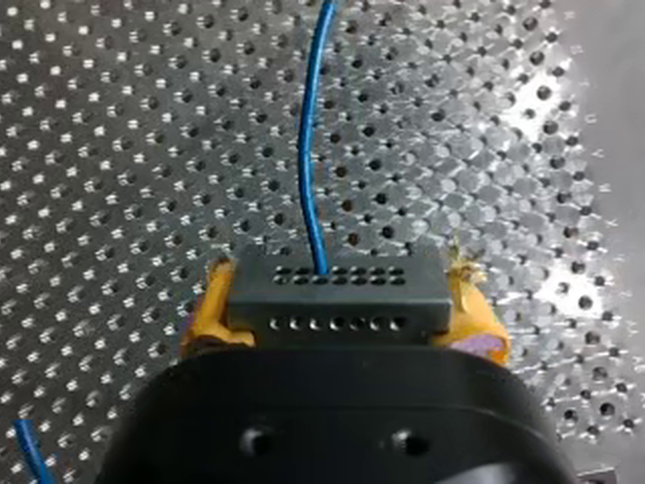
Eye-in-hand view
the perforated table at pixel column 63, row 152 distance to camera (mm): 355
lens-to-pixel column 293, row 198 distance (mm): 346
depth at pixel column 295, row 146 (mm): 348
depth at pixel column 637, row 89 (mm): 335
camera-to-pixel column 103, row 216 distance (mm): 354
